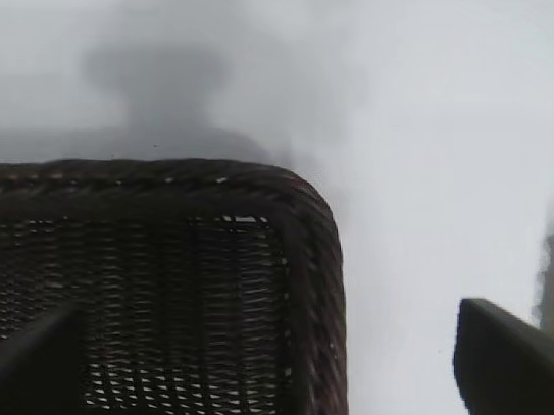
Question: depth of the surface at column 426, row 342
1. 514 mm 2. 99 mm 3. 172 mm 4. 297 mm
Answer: 4.

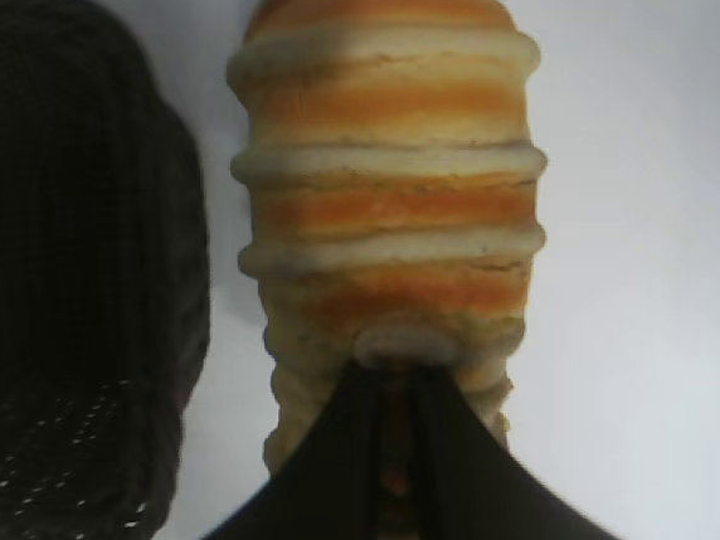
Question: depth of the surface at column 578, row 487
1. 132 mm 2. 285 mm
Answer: 2.

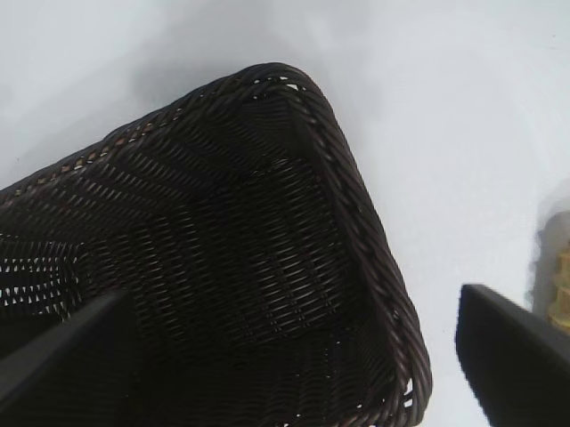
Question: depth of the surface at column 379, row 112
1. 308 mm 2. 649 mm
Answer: 1.

